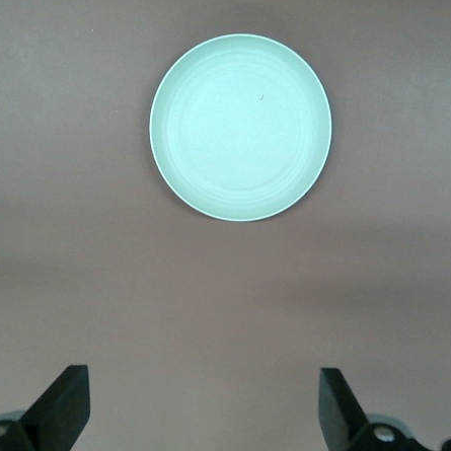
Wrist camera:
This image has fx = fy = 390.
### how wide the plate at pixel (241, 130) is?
About 226 mm across.

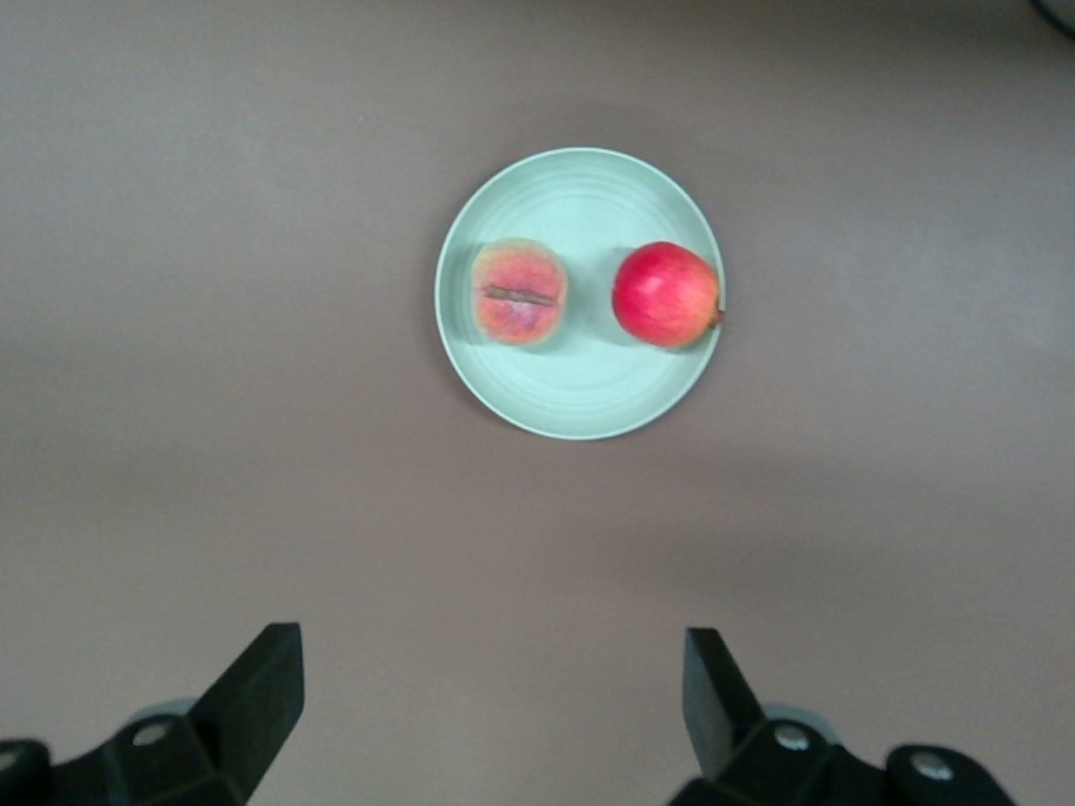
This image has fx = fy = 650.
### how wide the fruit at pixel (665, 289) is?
About 85 mm across.

